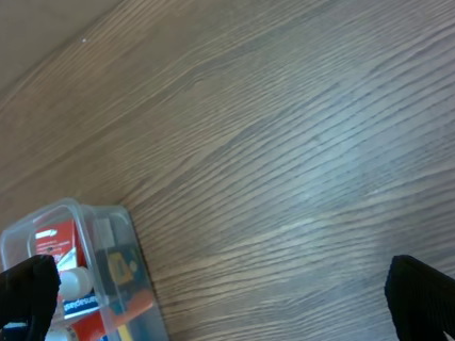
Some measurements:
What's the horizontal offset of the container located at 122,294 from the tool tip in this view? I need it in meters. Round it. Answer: left: 0.11 meters
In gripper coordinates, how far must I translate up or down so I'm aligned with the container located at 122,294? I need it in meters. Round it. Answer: down: 0.24 meters
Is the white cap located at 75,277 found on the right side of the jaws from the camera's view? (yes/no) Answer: no
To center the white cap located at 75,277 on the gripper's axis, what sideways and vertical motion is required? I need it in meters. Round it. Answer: left: 0.16 meters, down: 0.22 meters
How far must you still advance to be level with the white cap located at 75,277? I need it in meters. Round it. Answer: around 0.22 meters
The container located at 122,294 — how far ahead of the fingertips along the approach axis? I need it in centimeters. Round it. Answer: around 21 centimeters
